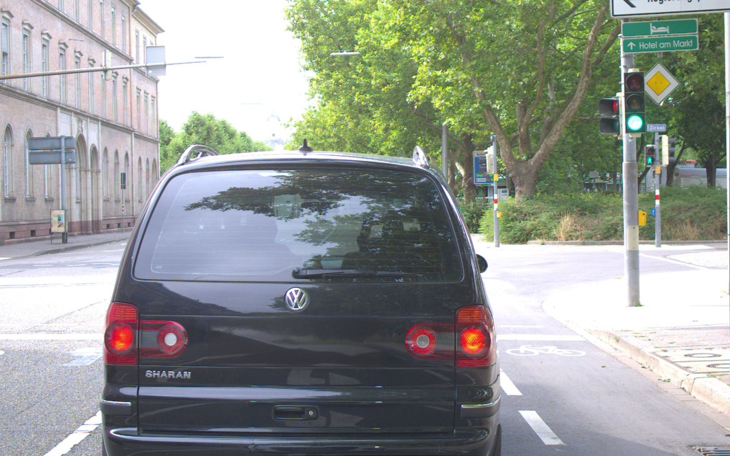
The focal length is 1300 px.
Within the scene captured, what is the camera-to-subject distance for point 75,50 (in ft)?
196

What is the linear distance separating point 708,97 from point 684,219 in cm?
682

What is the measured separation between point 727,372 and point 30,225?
42.6m

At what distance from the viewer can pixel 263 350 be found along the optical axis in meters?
5.15

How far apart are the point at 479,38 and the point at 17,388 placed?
36.7m

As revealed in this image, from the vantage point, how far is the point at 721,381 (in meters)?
10.4

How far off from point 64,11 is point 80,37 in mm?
3262

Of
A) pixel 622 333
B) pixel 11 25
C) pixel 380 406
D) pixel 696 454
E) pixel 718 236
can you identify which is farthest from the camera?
pixel 11 25

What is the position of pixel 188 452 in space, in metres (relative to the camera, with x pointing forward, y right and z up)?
(5.16, -0.69, -0.90)

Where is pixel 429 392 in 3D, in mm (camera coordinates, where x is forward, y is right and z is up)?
(5115, 262, -660)

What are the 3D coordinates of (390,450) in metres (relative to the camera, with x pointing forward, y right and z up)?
(5.15, 0.11, -0.89)

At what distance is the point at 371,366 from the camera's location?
5126mm

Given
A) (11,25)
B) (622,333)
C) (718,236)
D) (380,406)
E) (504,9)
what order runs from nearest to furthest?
(380,406) < (622,333) < (718,236) < (504,9) < (11,25)

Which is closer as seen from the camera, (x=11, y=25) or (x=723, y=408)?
(x=723, y=408)

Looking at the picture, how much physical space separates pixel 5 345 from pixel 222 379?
899 cm

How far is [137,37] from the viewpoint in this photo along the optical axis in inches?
2998

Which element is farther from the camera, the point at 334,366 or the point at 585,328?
the point at 585,328

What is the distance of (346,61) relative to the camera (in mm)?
62911

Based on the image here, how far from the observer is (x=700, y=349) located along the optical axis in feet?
41.0

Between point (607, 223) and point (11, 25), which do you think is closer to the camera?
point (607, 223)

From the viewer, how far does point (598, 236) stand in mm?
39910

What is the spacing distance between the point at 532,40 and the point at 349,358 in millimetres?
34330

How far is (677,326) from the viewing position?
49.1ft
